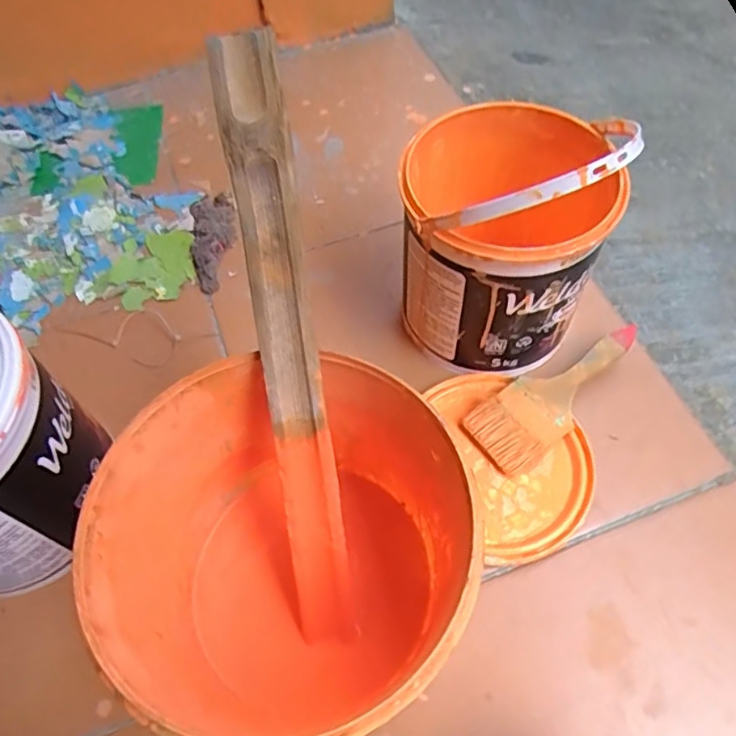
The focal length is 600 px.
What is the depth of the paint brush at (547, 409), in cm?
56.0
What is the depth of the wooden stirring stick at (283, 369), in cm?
37.9
